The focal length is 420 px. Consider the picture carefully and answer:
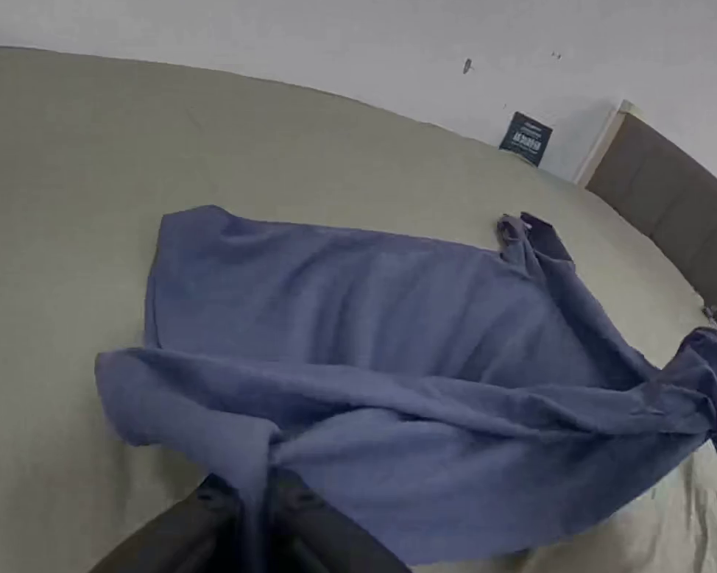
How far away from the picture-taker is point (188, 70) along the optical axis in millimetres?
744

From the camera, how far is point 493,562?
0.761 ft

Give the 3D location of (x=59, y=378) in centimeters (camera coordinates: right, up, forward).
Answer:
(-17.5, -5.5, 19.9)

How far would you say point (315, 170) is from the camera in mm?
534

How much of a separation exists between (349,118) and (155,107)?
0.390 m

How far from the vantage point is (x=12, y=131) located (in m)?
0.360

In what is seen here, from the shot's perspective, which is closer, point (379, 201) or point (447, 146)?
point (379, 201)

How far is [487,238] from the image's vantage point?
58.2cm

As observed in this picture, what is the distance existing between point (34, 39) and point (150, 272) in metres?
0.876

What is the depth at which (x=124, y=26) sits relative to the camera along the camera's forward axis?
0.713 metres

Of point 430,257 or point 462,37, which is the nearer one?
point 430,257

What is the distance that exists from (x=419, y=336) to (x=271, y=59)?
32.60 inches

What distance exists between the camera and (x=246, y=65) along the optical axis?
2.855 ft

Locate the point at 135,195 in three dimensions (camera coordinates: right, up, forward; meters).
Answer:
(-0.210, 0.091, 0.354)

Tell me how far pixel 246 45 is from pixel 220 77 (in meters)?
0.148

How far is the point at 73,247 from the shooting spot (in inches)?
10.84

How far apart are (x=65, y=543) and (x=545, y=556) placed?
30.5 centimetres

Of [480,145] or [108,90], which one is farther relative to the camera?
[480,145]

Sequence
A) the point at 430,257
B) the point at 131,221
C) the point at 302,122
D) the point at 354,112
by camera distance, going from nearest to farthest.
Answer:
the point at 131,221 → the point at 430,257 → the point at 302,122 → the point at 354,112

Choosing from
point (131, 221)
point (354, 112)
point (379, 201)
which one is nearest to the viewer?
point (131, 221)

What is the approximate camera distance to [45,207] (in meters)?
0.294

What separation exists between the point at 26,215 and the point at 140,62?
61.6cm

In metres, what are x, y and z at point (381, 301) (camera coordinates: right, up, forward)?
(0.019, -0.012, 0.333)
